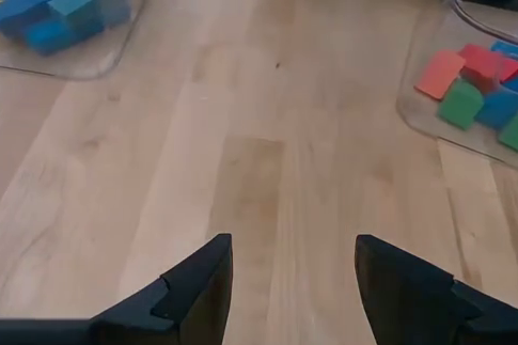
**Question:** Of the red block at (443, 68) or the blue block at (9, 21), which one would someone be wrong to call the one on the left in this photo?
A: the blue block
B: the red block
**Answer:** B

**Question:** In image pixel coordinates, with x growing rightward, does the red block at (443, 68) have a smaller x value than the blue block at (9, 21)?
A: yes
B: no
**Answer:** B

